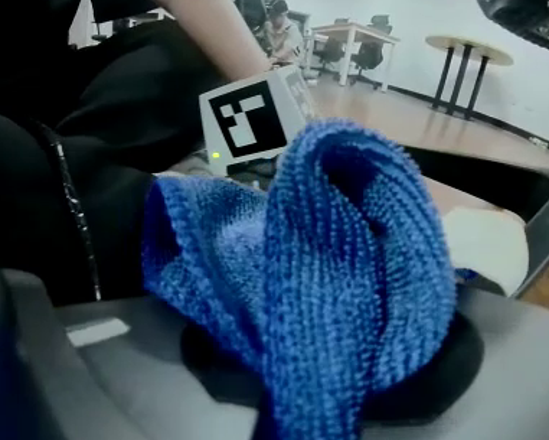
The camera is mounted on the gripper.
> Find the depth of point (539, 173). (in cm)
11.7
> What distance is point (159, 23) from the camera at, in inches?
8.4
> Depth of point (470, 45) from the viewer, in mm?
1017
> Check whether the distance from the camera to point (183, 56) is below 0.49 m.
yes
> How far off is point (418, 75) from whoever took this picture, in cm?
191.0
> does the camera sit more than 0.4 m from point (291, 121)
no
